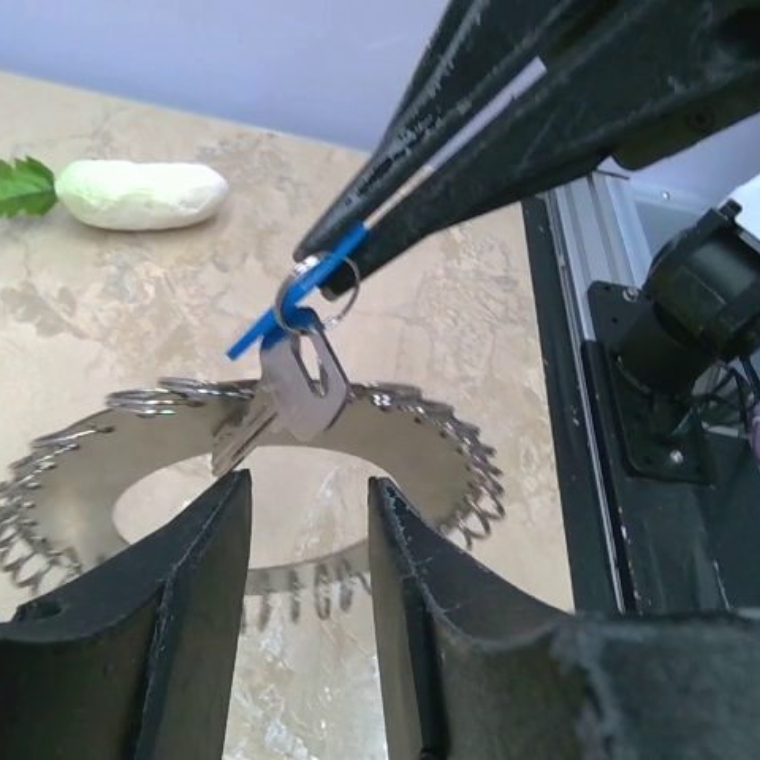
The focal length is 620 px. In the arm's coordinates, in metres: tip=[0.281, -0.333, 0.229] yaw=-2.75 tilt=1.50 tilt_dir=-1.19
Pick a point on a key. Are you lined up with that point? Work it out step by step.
Key: pixel (326, 396)
Where the gripper would land, going straight down: (259, 686)
Error right in the image ~ 0.001 m
Error up in the image ~ 0.007 m
Image right, in the arm's axes = (cos(yaw), sin(yaw)) = (cos(-2.75), sin(-2.75)) = (-0.924, -0.382)
Image up, in the arm's axes = (-sin(yaw), cos(yaw)) = (0.382, -0.924)
Move = error right * image right + error up * image up = 0.001 * (-0.924, -0.382) + 0.007 * (0.382, -0.924) = (0.002, -0.007) m
Goal = tip + move = (0.281, -0.333) + (0.002, -0.007) = (0.283, -0.340) m
Length of the move = sqrt(0.002**2 + (-0.007)**2) = 0.007 m
Lined up (within 0.02 m)? 0.007 < 0.02, so yes
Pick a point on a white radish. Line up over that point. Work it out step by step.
White radish: pixel (130, 197)
Where the gripper would land, going straight down: (259, 686)
Error right in the image ~ -0.125 m
Error up in the image ~ 0.325 m
Image right, in the arm's axes = (cos(yaw), sin(yaw)) = (cos(-2.75), sin(-2.75)) = (-0.924, -0.382)
Image up, in the arm's axes = (-sin(yaw), cos(yaw)) = (0.382, -0.924)
Move = error right * image right + error up * image up = -0.125 * (-0.924, -0.382) + 0.325 * (0.382, -0.924) = (0.240, -0.253) m
Goal = tip + move = (0.281, -0.333) + (0.240, -0.253) = (0.521, -0.586) m
Length of the move = sqrt(0.240**2 + (-0.253)**2) = 0.349 m
Lined up to begin with (within 0.02 m)? 0.349 >= 0.02, so no
